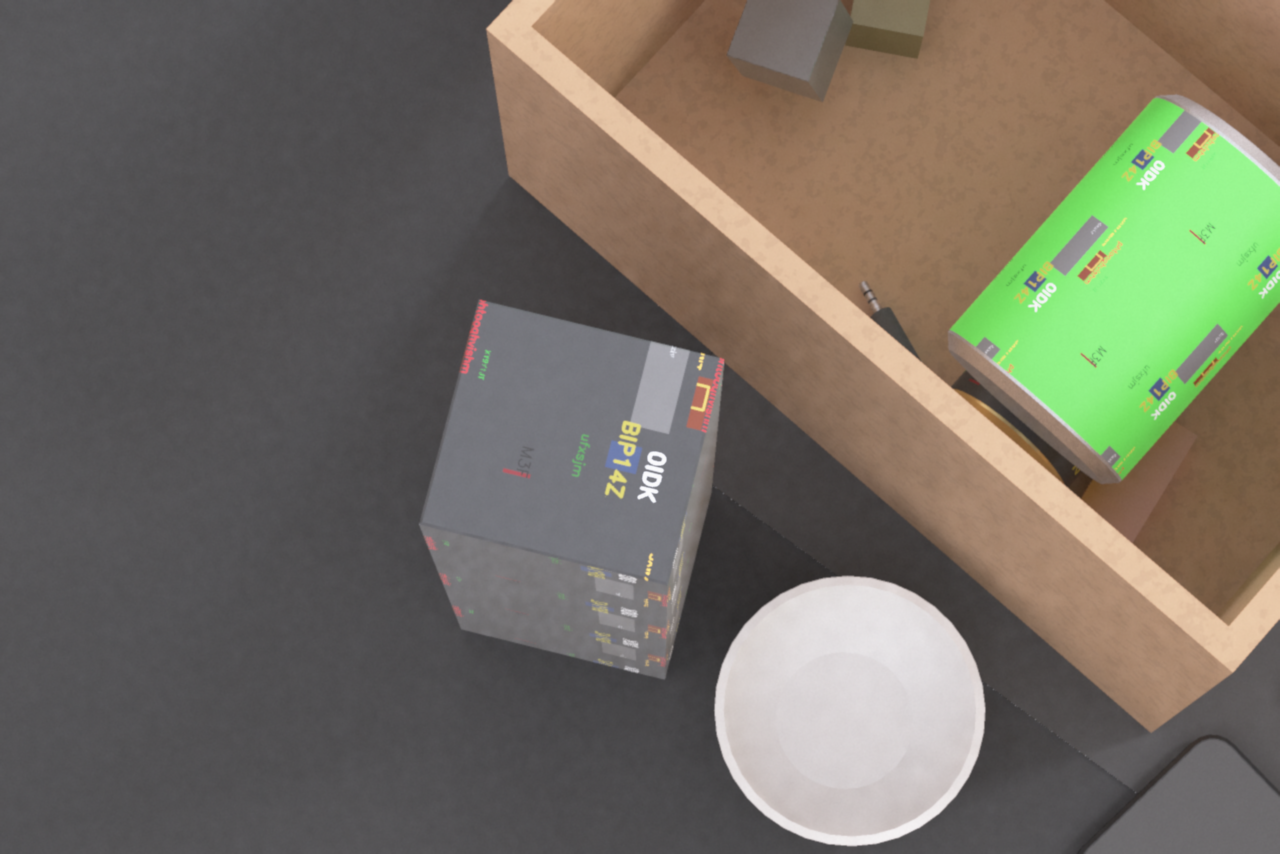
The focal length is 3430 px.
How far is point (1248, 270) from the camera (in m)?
1.081
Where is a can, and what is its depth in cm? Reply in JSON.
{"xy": [1132, 289], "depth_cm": 107.6}
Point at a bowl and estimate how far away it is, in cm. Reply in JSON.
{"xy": [849, 710], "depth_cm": 118.4}
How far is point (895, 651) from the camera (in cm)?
118.4
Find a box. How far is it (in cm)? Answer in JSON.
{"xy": [573, 487], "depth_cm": 97.8}
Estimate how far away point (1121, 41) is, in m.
1.231
